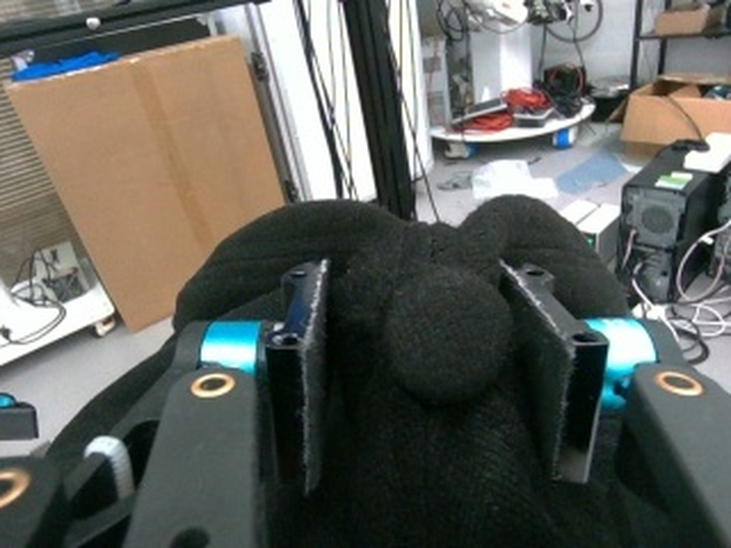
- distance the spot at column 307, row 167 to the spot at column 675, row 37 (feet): 7
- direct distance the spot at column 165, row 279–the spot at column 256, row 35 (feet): 3
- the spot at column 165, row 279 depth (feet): 6
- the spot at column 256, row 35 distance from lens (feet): 5
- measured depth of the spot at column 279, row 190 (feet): 6
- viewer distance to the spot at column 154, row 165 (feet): 5
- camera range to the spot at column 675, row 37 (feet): 9
